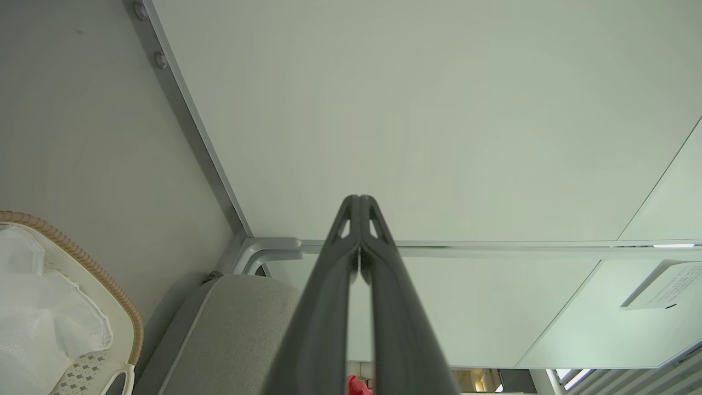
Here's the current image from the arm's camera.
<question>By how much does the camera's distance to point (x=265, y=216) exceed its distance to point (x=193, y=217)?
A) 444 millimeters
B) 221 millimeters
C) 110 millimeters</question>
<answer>C)</answer>
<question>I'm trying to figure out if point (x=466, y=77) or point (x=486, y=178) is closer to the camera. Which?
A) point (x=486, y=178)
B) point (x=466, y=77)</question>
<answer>B)</answer>
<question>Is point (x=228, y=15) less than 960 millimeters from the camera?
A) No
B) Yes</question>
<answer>B)</answer>
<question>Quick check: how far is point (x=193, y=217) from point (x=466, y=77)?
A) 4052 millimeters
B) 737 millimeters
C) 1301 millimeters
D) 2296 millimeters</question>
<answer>B)</answer>
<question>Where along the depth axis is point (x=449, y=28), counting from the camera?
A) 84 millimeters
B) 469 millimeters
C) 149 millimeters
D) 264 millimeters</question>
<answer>B)</answer>
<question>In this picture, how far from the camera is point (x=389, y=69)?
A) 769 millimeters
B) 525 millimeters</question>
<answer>B)</answer>
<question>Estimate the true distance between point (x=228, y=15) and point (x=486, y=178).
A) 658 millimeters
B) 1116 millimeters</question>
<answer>A)</answer>
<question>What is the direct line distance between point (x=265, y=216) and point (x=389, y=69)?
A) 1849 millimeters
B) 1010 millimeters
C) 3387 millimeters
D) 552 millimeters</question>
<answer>D)</answer>
